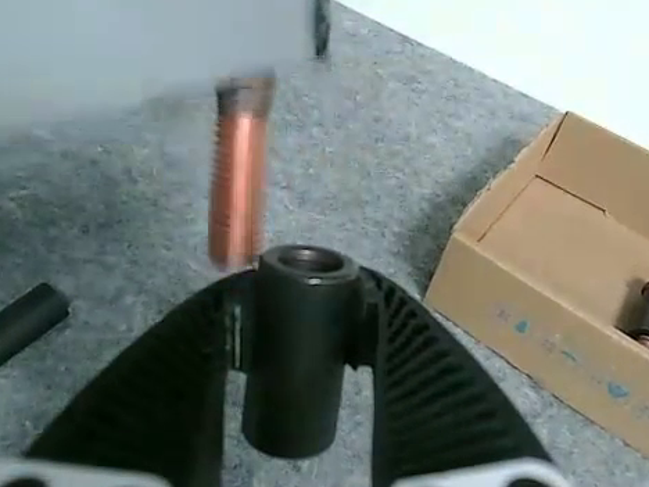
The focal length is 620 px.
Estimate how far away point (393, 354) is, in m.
0.104
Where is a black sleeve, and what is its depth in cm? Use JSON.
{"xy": [296, 368], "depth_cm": 11.7}
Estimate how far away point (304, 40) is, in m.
0.095
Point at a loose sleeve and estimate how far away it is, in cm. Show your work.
Pixel: (18, 323)
Endpoints: (7, 305), (34, 342)
Size in pixels = sqrt((34 - 7)^2 + (342 - 305)^2) = 46 px
Actual size ≈ 1.8 cm
Distance from the camera = focal length * actual size / size in pixels = 620 * 1.8 / 46 = 24.3 cm
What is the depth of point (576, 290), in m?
0.330
